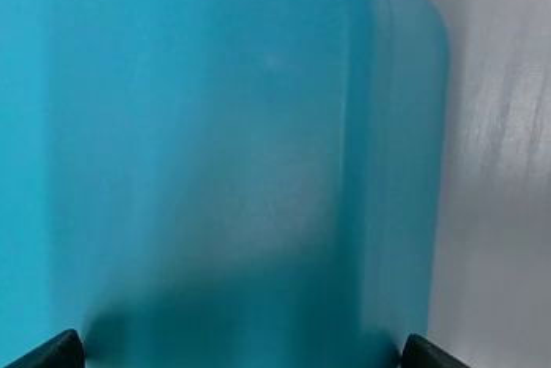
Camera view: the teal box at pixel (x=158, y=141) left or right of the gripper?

left

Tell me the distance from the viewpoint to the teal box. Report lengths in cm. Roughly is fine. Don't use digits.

twelve centimetres

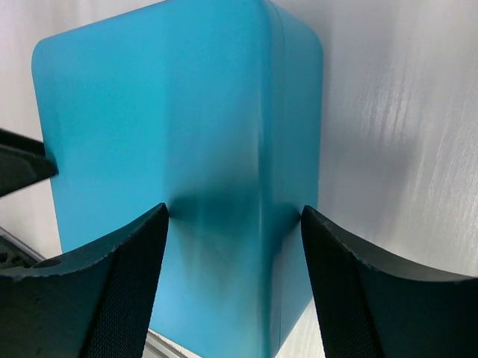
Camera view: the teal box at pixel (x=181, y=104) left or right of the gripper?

left

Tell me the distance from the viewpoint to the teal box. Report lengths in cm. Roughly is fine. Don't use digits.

thirteen centimetres

